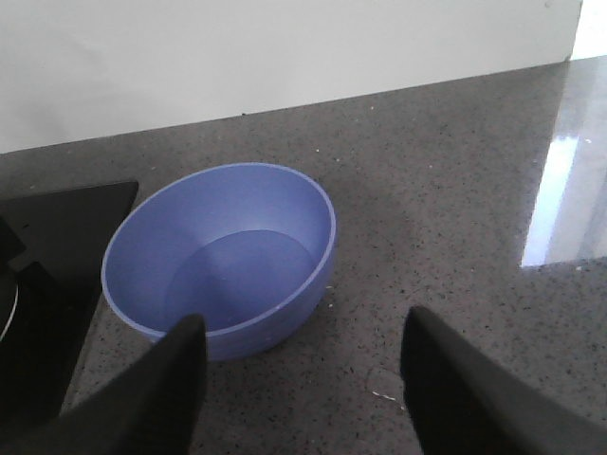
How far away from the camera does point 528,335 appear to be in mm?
290

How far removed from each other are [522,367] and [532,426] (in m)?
0.238

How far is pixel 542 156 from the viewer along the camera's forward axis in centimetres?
40.6

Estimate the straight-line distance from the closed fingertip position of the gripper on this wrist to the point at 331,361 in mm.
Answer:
191

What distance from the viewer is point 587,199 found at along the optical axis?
36.3cm

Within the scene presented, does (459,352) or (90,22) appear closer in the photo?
(459,352)

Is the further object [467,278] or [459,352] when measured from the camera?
[467,278]

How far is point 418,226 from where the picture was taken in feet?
1.216

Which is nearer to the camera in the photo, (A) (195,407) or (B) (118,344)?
(A) (195,407)

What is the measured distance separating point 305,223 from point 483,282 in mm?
132

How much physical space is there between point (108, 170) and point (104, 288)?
0.259 meters

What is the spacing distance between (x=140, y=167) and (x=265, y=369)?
0.286m

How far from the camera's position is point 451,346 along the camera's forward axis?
0.092m

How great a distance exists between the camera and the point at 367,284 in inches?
13.22

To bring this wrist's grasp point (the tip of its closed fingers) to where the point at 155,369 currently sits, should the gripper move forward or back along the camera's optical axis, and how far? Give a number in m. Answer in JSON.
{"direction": "back", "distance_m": 0.032}

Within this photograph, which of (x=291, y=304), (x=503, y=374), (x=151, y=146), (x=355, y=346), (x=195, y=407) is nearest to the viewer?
(x=503, y=374)

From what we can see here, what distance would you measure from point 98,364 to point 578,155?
0.414 m

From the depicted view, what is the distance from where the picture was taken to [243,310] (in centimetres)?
32.9

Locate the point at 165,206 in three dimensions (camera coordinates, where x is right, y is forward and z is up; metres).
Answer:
(-0.104, 0.343, 0.008)

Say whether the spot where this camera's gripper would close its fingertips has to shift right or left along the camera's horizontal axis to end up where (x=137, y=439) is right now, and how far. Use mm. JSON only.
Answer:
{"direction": "left", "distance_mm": 26}

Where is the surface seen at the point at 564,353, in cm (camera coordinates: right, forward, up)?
(15.3, 27.8, -8.0)

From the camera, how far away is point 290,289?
33.2 cm

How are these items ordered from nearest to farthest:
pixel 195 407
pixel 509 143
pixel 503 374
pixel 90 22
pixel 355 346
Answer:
pixel 503 374 → pixel 195 407 → pixel 355 346 → pixel 509 143 → pixel 90 22

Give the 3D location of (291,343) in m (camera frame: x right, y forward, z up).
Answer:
(-0.010, 0.312, -0.085)

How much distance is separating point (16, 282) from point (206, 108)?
0.267m

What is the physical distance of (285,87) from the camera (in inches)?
20.73

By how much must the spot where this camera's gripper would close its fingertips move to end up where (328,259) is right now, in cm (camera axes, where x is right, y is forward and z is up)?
(1.2, 15.1, 0.8)
